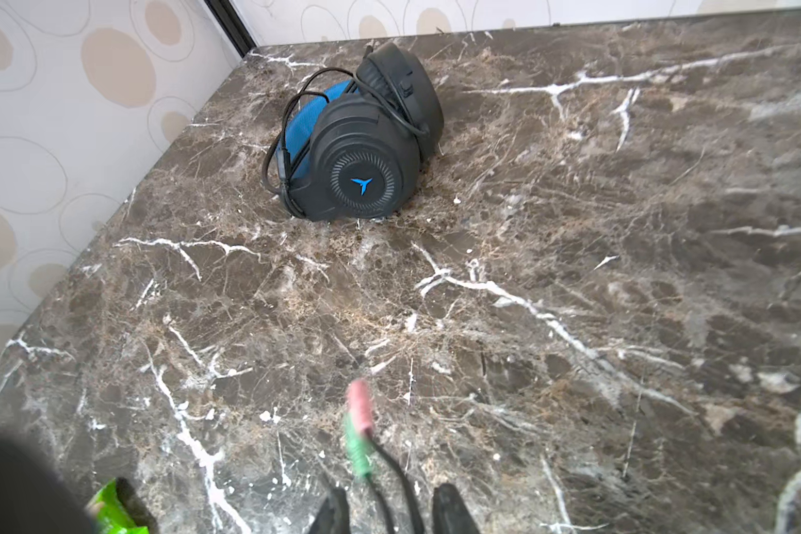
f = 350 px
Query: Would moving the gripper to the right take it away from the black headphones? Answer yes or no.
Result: Yes
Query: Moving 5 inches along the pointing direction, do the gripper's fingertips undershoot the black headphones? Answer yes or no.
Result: Yes
